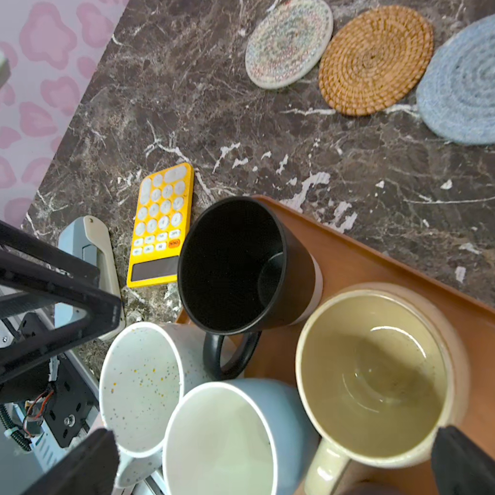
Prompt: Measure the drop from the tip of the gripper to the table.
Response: The drop is 0.19 m.

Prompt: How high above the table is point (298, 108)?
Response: Its height is 0.00 m.

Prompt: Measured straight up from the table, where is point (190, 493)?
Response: Its height is 0.10 m.

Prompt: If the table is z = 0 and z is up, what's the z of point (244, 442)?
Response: It's 0.06 m up.

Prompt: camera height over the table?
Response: It's 0.28 m up.

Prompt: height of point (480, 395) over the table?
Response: Its height is 0.00 m.

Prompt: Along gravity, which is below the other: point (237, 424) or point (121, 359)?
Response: It's point (237, 424).

